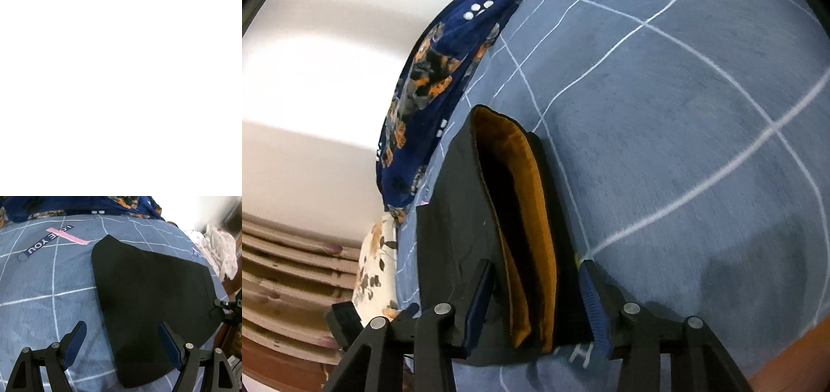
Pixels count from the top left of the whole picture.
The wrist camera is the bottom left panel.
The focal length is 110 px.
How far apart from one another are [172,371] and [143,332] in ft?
0.29

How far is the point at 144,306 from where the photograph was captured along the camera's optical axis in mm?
173

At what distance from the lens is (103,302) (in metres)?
0.16

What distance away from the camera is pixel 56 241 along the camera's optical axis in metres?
0.20

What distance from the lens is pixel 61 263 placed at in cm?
17.8

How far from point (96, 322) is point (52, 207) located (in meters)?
0.35

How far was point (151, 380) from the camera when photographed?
0.390 feet

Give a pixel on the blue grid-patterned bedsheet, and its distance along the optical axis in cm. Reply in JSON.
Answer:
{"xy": [30, 287], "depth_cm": 13.7}

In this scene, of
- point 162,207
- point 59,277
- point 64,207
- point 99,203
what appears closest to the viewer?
point 59,277

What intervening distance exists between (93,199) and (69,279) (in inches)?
11.62

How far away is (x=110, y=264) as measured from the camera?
0.630 ft

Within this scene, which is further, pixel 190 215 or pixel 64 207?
pixel 190 215

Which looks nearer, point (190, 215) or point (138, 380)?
point (138, 380)

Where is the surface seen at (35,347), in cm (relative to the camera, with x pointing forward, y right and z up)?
(10.2, -11.3, -7.1)

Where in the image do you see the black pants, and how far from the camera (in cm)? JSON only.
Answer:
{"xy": [150, 300], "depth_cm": 18.3}

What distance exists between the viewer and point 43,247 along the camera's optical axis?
18.0 centimetres

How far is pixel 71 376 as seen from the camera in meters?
0.10

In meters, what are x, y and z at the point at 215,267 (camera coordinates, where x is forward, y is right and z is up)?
(0.636, 0.743, 0.205)

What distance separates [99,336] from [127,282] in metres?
0.10
